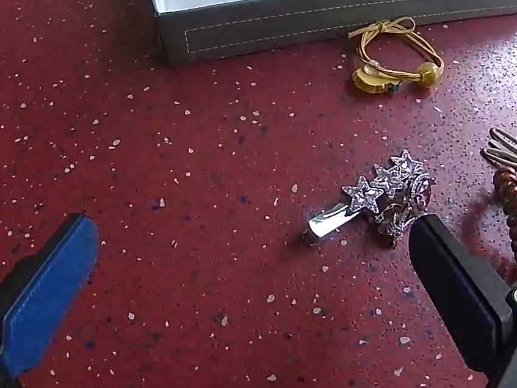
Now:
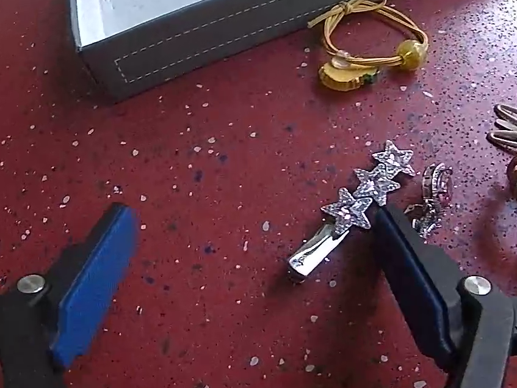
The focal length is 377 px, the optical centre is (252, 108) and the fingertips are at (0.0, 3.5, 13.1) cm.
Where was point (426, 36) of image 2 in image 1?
[443, 63]
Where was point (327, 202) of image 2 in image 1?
[346, 180]
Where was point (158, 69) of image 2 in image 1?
[217, 46]
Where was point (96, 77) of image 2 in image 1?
[163, 42]
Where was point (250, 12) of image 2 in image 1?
[299, 15]
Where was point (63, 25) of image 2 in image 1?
out of view
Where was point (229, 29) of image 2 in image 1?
[280, 25]
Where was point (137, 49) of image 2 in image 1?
[203, 26]
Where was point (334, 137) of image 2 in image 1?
[358, 128]
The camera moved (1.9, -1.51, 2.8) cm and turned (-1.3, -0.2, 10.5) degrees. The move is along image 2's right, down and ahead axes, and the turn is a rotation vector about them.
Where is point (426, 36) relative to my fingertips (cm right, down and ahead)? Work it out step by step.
Match in image 1: (443, 63)
Lens distortion: too large to triangulate
Estimated depth ≈ 16.2 cm
Right of the camera ≈ 8.2 cm
Down from the camera ≈ -3.3 cm
From the fingertips = (right, down, depth) - fingertips = (8.2, -3.3, 16.2) - (0.0, 3.5, 13.1) = (8.2, -6.8, 3.1) cm
Would closing now pinch that exact spot? no
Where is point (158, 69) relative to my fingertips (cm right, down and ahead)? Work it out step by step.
Match in image 1: (217, 46)
Lens distortion: small
With the camera's turn undone = (217, 46) rotated by (1.3, 0.2, -10.5) degrees = (207, 45)
Parallax in x = 207 - 158 = 49 px
Pixels from centre = 207 - 252 = -45 px
Depth = (focal length * move right - pixels from centre * move ahead) / parallax = (377 * 1.9 - (-45) * 2.8) / 49 = (716.3 - (-126)) / 49 = 842.3 / 49 = 17.2 cm
Right of the camera = (x - centre x) * depth / focal length = (158 - 252) * 17.2 / 377 = -4.3 cm
Down from the camera = (y - centre y) * depth / focal length = (69 - 108) * 17.2 / 377 = -1.8 cm
From the fingertips = (right, down, depth) - fingertips = (-4.3, -1.8, 17.2) - (0.0, 3.5, 13.1) = (-4.3, -5.3, 4.1) cm
Would closing now pinch that exact spot? no
